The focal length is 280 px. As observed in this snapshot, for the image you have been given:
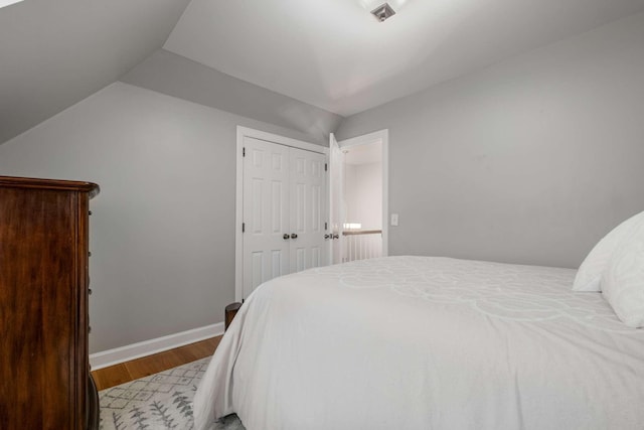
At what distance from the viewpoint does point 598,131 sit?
76.1 inches

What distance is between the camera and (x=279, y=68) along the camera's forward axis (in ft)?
7.97

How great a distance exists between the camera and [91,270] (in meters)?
2.04

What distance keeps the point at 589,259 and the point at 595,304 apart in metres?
0.38

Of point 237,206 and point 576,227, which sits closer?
point 576,227

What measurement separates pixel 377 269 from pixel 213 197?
71.4 inches

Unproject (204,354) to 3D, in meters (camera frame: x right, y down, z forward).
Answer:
(-0.97, 1.15, 2.27)

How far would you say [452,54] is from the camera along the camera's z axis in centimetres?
225

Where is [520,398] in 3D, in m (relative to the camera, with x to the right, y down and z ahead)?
(0.44, 0.40, 0.60)

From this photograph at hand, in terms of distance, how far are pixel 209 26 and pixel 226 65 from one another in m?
0.49

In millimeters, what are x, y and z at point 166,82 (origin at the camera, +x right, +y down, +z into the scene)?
(-1302, -1113, 2305)

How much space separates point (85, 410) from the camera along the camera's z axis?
121cm

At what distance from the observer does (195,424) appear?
1.25 meters

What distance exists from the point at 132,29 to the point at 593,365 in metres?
2.38

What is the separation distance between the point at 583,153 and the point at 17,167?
3.88 metres

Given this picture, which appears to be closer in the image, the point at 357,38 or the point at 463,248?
the point at 357,38

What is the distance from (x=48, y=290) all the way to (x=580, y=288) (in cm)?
210

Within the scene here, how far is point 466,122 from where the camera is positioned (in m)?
2.55

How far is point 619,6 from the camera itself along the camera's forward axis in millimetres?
1754

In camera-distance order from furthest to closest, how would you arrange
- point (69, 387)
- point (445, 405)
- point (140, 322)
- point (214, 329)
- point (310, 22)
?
point (214, 329) > point (140, 322) > point (310, 22) > point (69, 387) > point (445, 405)

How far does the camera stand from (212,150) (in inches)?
105

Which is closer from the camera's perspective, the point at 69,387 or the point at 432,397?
the point at 432,397

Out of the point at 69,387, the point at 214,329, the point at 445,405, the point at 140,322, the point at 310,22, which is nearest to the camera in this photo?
the point at 445,405
